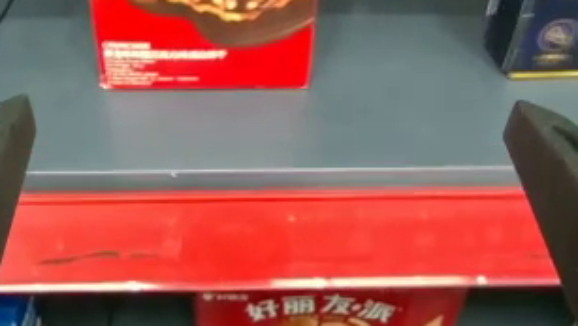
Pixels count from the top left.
(1) For this image, determine the depth of the spot at (458,66).
Options: 306 mm | 147 mm | 212 mm
Solution: 306 mm
(2) From the camera's point of view, which is nearer: the spot at (194,234) or the spot at (349,106)?
Options: the spot at (194,234) | the spot at (349,106)
Solution: the spot at (194,234)
(3) Tell me the distance from the viewpoint to the spot at (507,27).
Options: 960 mm | 292 mm | 530 mm | 1740 mm
Solution: 292 mm
(4) Is the spot at (287,281) more remote from the camera than the spot at (413,311)?
Options: Yes | No
Solution: No
(5) I'd like the distance from the camera to the spot at (505,228).
Options: 120 mm | 247 mm | 509 mm
Solution: 247 mm
